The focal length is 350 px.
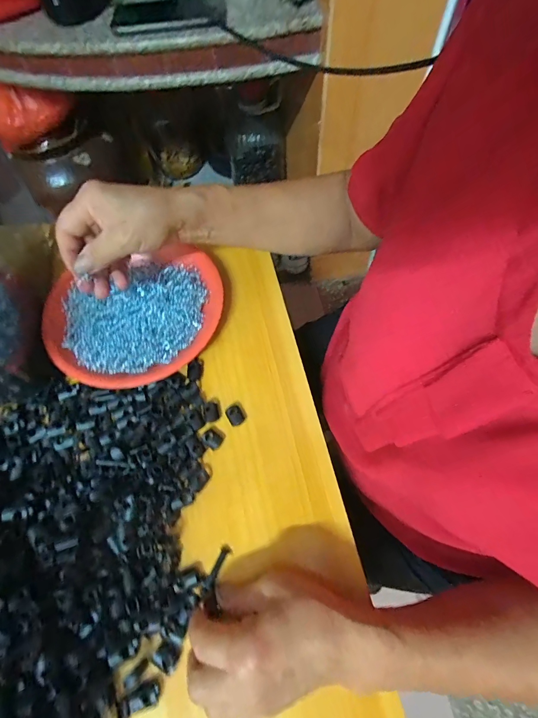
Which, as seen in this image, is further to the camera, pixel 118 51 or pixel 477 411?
pixel 118 51

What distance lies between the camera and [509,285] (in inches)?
6.66

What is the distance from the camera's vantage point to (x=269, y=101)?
0.826 metres

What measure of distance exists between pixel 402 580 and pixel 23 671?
372 millimetres

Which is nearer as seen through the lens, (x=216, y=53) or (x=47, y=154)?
(x=216, y=53)

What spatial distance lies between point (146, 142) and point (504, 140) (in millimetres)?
1111

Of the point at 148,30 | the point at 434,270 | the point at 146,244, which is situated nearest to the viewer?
the point at 434,270

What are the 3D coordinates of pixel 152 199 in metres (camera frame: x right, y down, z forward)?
(-0.096, -0.130, 0.283)

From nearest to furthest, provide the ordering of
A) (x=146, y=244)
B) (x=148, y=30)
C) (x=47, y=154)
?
(x=146, y=244)
(x=148, y=30)
(x=47, y=154)

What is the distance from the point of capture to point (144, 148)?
102.8 centimetres

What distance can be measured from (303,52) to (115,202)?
0.485 meters

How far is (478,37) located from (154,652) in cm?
44.9

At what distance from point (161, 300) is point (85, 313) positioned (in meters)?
0.086

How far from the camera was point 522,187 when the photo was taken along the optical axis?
0.162 meters

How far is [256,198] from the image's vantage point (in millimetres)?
335

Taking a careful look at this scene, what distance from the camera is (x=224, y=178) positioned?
3.990ft

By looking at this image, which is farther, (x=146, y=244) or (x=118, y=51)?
(x=118, y=51)

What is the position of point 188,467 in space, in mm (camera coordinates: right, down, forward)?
(-75, 101, 320)

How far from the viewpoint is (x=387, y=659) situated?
22.1cm

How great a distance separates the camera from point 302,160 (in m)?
0.843

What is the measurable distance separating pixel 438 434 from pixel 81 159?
1.000 m

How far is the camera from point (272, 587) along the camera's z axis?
0.244m

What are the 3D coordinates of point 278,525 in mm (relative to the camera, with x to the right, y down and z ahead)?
(9, 147, 305)
